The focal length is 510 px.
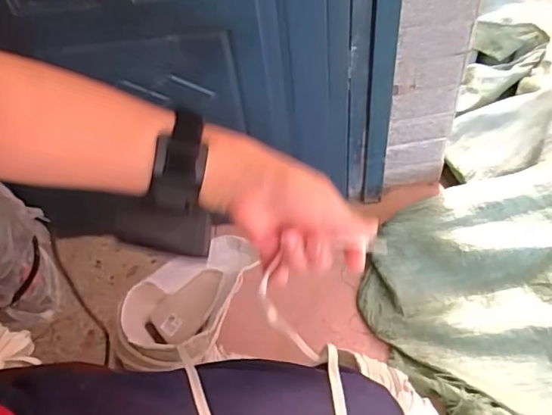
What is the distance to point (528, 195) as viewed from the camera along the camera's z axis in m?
0.925

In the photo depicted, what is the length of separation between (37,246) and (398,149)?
71.2cm

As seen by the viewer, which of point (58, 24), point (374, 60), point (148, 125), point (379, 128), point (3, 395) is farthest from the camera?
point (379, 128)

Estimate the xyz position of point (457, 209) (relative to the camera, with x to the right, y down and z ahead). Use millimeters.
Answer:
(335, 3, 941)

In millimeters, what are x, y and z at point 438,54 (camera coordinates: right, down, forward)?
(265, -249, 832)

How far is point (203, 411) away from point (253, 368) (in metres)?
0.064

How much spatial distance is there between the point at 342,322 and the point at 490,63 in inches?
30.29

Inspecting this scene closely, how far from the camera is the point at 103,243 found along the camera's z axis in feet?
3.515

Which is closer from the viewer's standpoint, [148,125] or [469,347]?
[148,125]

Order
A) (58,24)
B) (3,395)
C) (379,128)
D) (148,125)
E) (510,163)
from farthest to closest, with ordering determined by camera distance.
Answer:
(510,163) → (379,128) → (58,24) → (3,395) → (148,125)

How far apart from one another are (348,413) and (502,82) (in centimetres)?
101.7

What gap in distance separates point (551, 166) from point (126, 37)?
80.7 centimetres

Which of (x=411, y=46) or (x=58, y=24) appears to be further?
(x=411, y=46)

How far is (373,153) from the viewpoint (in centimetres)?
96.8

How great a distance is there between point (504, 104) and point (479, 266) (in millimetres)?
396

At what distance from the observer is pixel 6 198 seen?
90.5 centimetres

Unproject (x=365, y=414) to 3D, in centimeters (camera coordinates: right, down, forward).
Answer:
(7.1, 16.3, 40.2)

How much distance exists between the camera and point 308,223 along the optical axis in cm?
40.2

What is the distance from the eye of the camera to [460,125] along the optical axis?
43.10 inches

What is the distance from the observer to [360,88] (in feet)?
2.811

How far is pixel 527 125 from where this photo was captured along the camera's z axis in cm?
108.1

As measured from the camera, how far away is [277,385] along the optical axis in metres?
0.429

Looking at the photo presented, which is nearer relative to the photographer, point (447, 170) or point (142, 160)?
point (142, 160)
